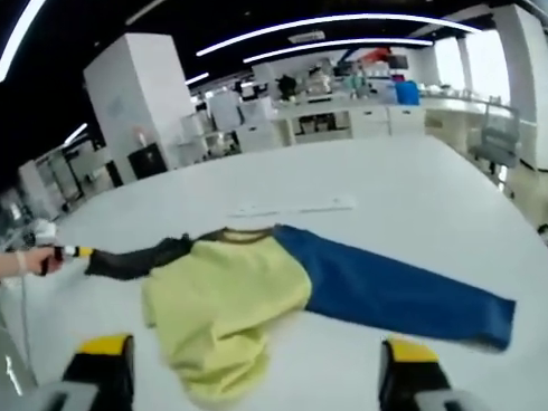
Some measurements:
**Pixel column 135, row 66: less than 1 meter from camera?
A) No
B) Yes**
A

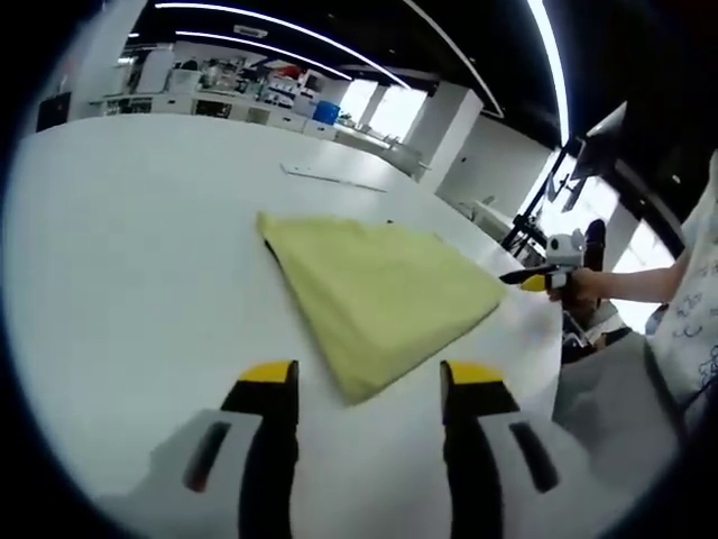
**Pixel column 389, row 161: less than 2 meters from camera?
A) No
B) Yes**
A

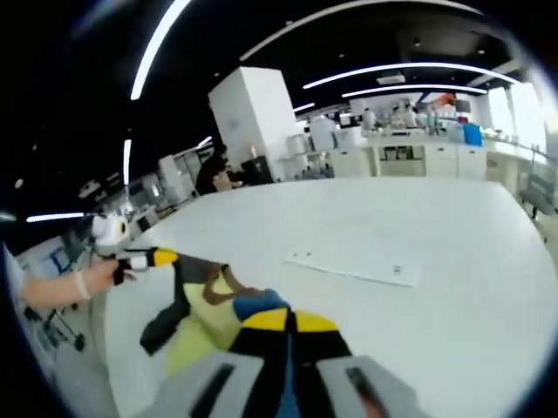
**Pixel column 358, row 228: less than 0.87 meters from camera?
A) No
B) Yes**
B

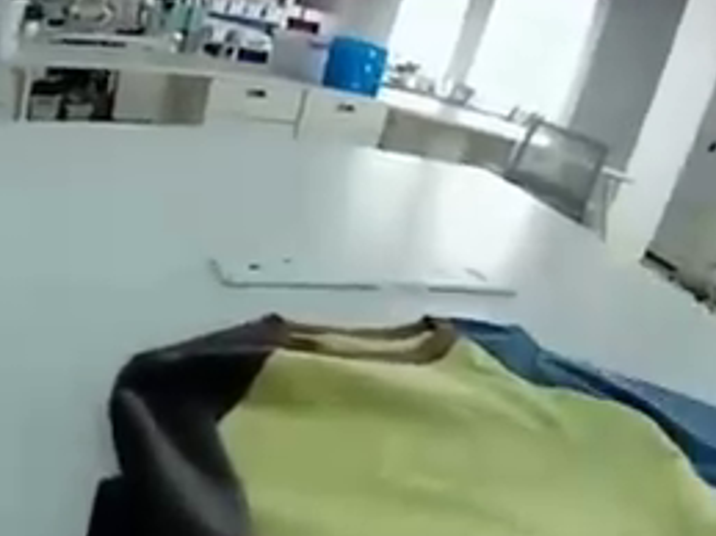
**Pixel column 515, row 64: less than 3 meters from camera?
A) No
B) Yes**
A

